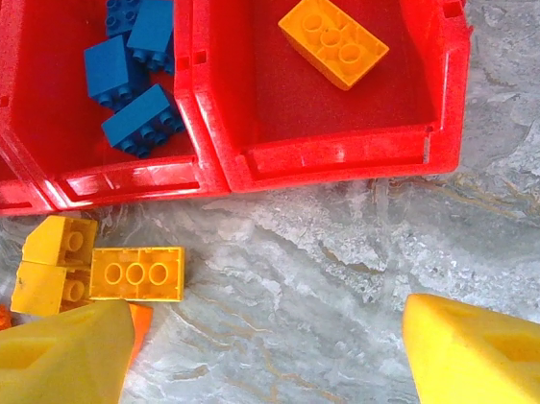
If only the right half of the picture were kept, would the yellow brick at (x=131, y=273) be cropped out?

yes

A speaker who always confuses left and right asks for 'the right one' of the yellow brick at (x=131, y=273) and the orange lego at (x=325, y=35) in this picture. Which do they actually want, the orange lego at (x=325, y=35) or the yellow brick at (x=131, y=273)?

the yellow brick

